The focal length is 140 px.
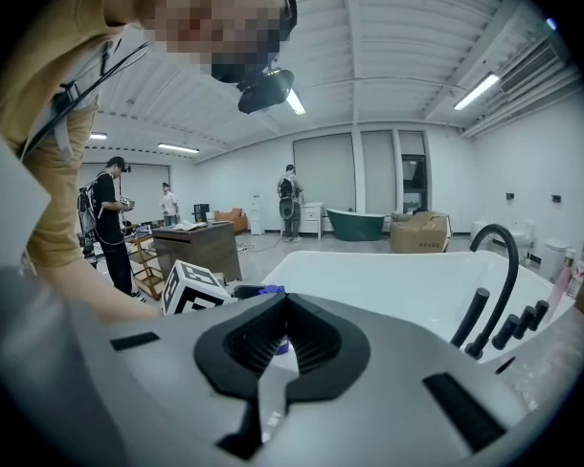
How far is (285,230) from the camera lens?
10.950 feet

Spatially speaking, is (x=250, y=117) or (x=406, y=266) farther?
(x=250, y=117)

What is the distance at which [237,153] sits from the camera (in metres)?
3.985

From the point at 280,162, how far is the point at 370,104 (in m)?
2.573

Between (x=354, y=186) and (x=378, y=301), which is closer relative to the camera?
(x=378, y=301)

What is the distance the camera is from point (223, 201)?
4593 millimetres

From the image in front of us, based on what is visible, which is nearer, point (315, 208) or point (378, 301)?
point (378, 301)

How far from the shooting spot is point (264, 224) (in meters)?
4.243

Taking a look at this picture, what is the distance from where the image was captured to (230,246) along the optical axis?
4.157ft

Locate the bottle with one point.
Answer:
(265, 291)

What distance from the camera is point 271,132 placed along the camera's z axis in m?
3.304

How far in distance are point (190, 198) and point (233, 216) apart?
7.284 ft

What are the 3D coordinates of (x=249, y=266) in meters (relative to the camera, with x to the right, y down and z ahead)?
(-0.631, 0.496, 2.076)

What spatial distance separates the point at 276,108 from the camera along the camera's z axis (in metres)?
2.353

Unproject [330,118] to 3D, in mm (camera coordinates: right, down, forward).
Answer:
(931, -2694, 2751)

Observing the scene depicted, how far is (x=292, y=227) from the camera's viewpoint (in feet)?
10.731

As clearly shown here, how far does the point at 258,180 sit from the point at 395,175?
3636 mm

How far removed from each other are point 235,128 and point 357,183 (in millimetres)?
3344
